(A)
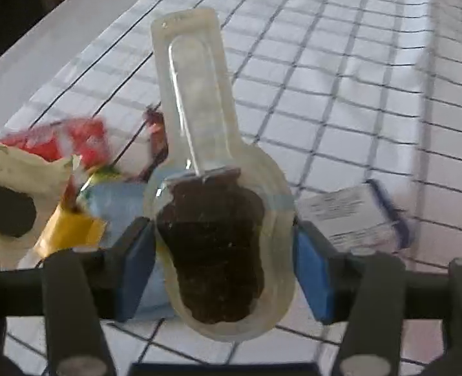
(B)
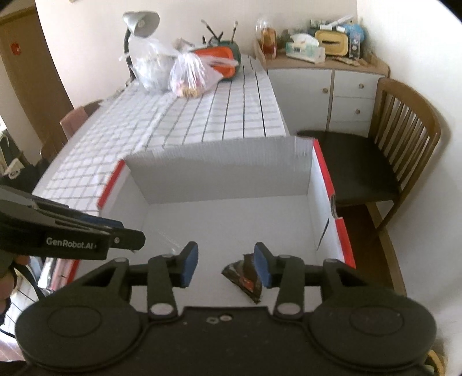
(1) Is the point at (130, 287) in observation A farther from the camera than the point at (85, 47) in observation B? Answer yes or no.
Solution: no
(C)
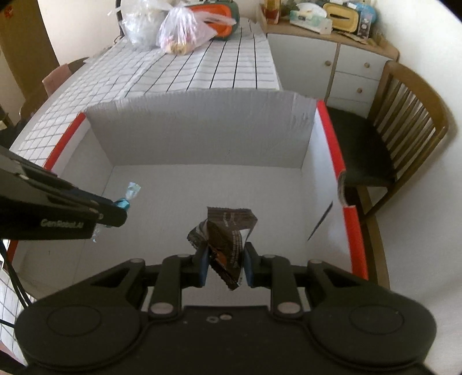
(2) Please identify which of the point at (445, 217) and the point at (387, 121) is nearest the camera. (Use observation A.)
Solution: point at (445, 217)
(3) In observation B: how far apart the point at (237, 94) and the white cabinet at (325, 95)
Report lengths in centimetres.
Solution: 45.5
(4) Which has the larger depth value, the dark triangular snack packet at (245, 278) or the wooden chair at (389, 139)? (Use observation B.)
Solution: wooden chair
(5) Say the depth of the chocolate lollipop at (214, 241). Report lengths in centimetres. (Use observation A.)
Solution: 14.1
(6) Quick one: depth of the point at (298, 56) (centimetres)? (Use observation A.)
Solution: 47.6
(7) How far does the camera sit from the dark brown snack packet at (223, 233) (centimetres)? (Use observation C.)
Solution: 12.9
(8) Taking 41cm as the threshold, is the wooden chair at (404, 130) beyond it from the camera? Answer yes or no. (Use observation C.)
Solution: yes
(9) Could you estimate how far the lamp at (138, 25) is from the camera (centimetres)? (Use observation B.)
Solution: 61.2
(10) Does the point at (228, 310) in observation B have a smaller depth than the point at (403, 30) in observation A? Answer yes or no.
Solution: yes
